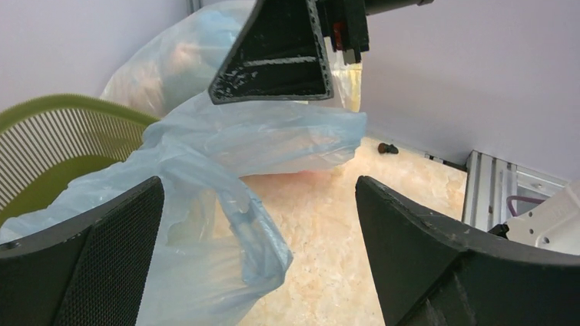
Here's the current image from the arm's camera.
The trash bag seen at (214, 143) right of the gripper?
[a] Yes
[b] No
[b]
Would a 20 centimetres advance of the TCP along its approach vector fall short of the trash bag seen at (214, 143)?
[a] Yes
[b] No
[b]
